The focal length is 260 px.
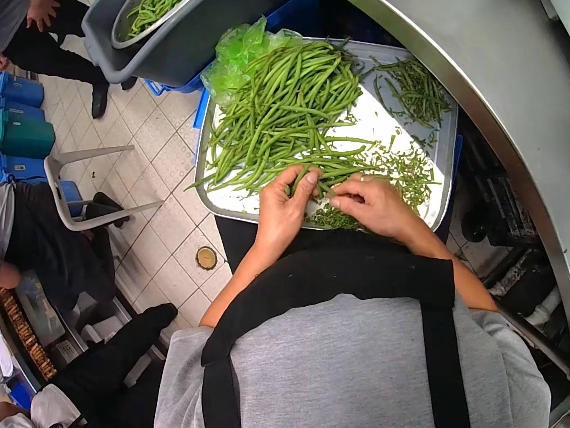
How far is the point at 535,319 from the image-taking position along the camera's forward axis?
1.699 feet

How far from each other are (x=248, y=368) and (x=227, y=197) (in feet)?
1.101

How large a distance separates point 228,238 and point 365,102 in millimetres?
404

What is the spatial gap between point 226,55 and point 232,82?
0.061m

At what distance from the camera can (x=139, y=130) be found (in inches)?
45.53

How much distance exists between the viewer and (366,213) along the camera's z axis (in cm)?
32.1

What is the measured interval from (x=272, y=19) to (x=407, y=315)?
0.579 meters

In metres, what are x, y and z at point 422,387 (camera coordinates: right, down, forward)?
(0.101, 0.130, 0.144)

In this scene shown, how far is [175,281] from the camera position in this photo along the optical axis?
1184 millimetres

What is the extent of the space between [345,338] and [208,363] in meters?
0.131

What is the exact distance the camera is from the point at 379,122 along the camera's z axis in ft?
1.364

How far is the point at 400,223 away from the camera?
0.994 ft

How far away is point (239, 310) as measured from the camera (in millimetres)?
241

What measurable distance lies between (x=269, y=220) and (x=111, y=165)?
4.380 feet

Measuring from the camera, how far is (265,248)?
327 mm

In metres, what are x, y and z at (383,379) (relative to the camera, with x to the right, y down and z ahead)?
(0.071, 0.122, 0.155)

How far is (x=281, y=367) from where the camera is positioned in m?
0.186

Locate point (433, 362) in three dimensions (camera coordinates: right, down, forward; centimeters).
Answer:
(11.5, 11.7, 15.7)
